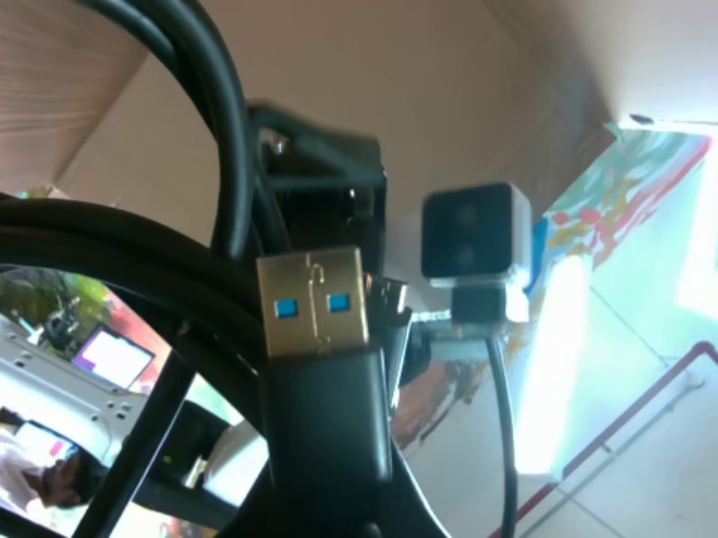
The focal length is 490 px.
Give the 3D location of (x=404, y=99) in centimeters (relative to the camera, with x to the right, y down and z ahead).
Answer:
(8.5, -32.1, 92.2)

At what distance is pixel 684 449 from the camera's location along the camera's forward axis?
8.921 feet

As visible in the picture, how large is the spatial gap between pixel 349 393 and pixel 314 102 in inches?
35.60

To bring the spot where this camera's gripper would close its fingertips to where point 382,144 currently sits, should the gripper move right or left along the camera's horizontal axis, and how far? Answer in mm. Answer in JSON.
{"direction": "right", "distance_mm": 48}

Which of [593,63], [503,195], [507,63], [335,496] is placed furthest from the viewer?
[507,63]

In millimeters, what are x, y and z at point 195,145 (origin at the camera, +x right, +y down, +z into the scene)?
(-313, -235, 910)

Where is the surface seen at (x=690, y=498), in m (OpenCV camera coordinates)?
(1.764, 1.226, 2.631)

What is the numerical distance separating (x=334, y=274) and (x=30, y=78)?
2.200 ft

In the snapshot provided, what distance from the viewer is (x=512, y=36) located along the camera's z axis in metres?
0.908

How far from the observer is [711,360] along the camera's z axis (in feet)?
8.858

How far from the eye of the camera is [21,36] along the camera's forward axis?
493 mm

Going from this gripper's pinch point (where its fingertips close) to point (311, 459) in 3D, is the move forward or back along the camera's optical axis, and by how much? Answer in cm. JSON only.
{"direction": "back", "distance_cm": 2.6}

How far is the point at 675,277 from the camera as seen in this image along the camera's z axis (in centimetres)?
267.7

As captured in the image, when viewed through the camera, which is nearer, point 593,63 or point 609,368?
point 593,63

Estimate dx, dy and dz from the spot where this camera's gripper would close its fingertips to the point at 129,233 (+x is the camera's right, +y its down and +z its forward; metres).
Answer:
(-0.042, -0.041, 0.002)

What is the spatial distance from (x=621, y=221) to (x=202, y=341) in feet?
9.448

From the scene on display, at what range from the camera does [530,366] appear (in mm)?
2754

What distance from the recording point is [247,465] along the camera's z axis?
1.416ft

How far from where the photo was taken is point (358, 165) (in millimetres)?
205

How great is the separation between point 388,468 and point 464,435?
307.4cm

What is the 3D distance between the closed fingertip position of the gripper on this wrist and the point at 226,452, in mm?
402

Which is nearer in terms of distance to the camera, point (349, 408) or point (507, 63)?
point (349, 408)

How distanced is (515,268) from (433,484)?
313.0 centimetres

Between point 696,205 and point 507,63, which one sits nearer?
point 507,63

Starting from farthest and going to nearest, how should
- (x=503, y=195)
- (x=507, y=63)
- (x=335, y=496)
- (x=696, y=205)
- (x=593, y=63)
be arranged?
(x=696, y=205), (x=507, y=63), (x=593, y=63), (x=503, y=195), (x=335, y=496)

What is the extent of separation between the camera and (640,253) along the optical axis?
264.1 cm

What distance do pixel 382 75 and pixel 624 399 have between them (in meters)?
2.684
